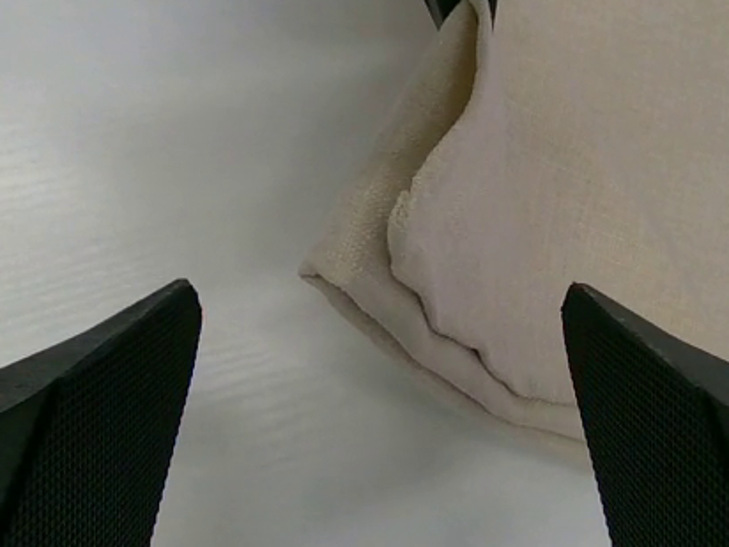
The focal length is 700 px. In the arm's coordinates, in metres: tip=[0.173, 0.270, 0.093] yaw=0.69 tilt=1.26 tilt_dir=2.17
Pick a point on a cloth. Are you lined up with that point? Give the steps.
Cloth: pixel (630, 140)
Going straight down, the gripper lands at: (361, 317)
Offset right in the image ≈ 0.125 m
Offset up in the image ≈ 0.095 m
Image right, in the arm's axes = (cos(yaw), sin(yaw)) = (cos(0.69), sin(0.69)) = (0.771, 0.637)
Image up, in the arm's axes = (-sin(yaw), cos(yaw)) = (-0.637, 0.771)
Move = offset right × image right + offset up × image up = 0.125 × (0.771, 0.637) + 0.095 × (-0.637, 0.771) = (0.036, 0.153) m
Target = tip + move = (0.173, 0.270) + (0.036, 0.153) = (0.209, 0.423) m
Length of the move = √(0.036² + 0.153²) = 0.157 m
Lined up (within 0.02 m)? 0.157 ≥ 0.02, so no
